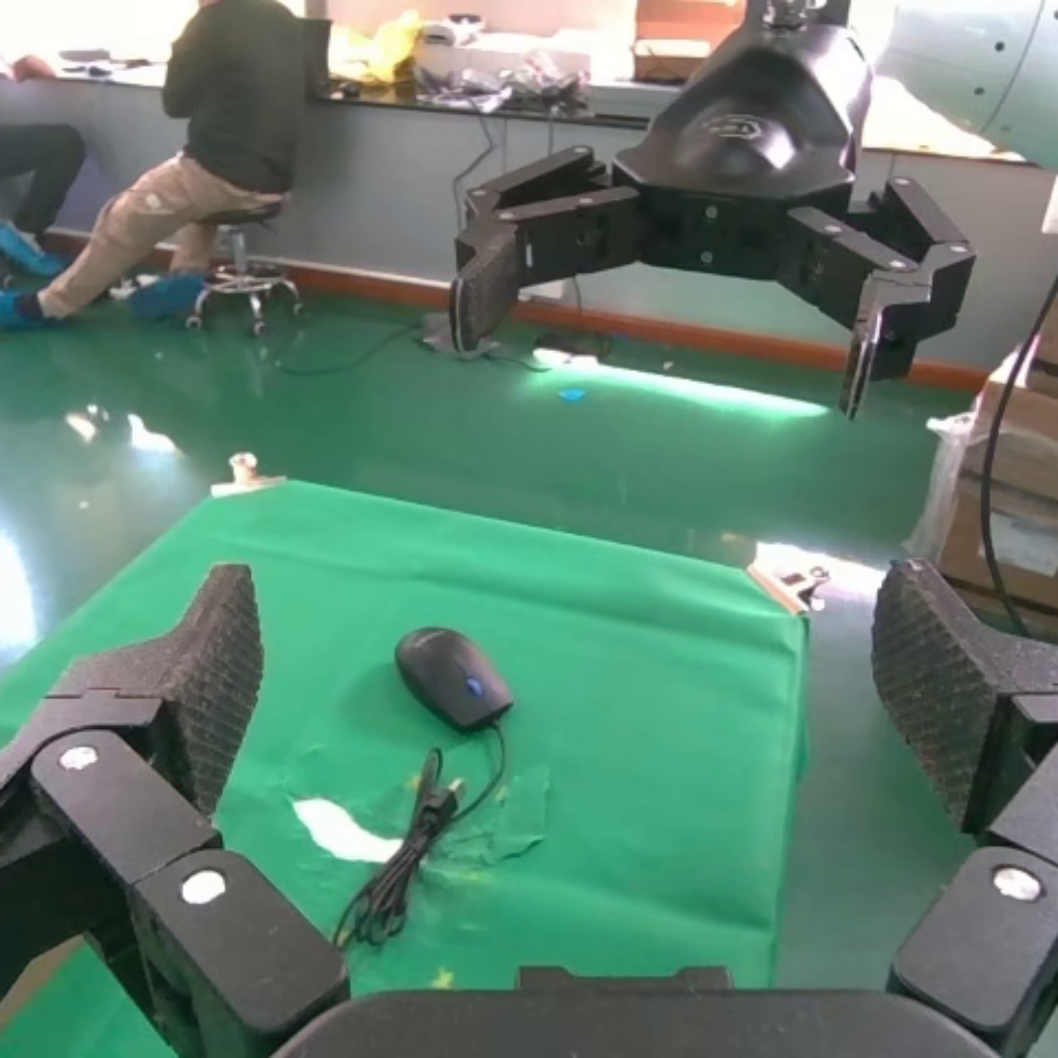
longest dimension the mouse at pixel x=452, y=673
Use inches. 3.7 in
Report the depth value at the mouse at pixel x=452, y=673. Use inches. 27.9 in
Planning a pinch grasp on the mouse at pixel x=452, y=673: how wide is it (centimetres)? 5.7 cm
